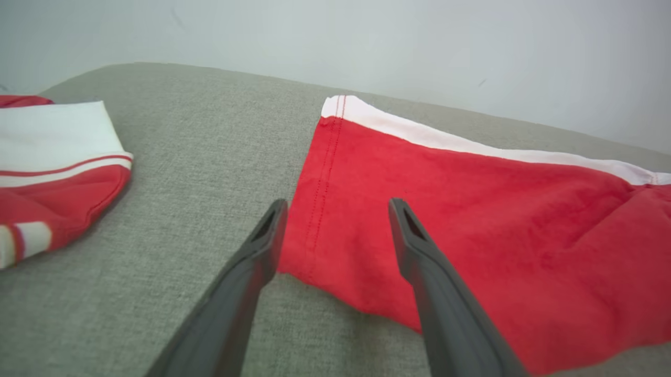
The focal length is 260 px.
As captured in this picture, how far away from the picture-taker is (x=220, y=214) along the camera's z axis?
148 millimetres

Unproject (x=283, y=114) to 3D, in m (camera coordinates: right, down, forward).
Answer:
(-0.047, -0.081, 0.235)

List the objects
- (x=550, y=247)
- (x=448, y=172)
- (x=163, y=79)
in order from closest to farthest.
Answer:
1. (x=550, y=247)
2. (x=448, y=172)
3. (x=163, y=79)

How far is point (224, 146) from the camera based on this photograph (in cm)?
18.9

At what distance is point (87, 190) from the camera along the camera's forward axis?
134 mm

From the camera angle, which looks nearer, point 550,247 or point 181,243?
point 181,243

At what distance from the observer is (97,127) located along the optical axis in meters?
0.161

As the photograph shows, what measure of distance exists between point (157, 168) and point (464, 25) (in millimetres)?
505

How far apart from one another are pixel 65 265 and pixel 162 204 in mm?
52

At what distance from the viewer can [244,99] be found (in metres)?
0.248

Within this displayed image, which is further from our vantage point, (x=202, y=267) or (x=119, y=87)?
(x=119, y=87)

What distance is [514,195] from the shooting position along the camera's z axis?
192 millimetres

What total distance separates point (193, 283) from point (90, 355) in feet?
0.152

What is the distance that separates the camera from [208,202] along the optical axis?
15.2 centimetres

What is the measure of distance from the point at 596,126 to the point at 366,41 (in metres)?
0.521

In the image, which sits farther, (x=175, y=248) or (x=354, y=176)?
(x=354, y=176)

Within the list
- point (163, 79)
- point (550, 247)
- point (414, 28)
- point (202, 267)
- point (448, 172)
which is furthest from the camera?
point (414, 28)

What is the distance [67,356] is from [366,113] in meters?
0.234

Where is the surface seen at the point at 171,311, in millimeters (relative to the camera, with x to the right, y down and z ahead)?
(-74, 50, 112)

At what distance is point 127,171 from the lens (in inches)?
5.97

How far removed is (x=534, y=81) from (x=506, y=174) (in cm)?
41.2

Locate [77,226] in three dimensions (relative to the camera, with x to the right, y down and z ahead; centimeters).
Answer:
(-12.8, 1.3, 12.0)

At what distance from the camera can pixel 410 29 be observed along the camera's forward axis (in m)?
0.425
